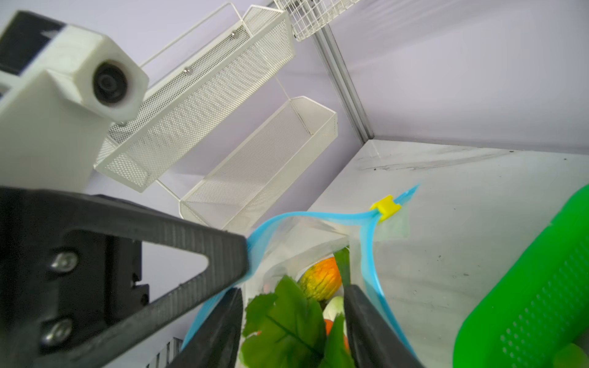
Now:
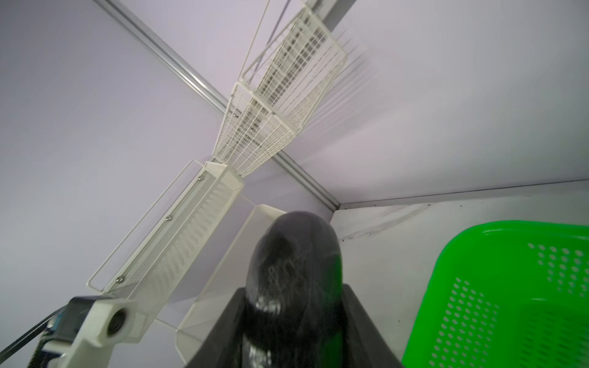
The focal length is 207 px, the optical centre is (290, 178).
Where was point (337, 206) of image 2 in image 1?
[370, 136]
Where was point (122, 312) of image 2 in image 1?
moved
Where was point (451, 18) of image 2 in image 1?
out of view
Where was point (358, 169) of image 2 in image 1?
[430, 90]
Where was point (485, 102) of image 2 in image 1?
out of view
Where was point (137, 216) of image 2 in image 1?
[147, 53]
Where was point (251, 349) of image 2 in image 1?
moved
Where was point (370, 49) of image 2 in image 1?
out of view
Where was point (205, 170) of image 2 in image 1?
[242, 25]
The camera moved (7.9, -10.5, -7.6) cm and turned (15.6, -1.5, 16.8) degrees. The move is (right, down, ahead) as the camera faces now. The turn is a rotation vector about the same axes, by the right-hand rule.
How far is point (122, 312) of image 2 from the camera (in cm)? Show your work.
Match in image 1: it moved, so can't triangulate
Depth ≈ 19.7 cm
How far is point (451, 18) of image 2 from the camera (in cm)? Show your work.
Match in image 1: out of view, so can't triangulate
Depth ≈ 22.5 cm
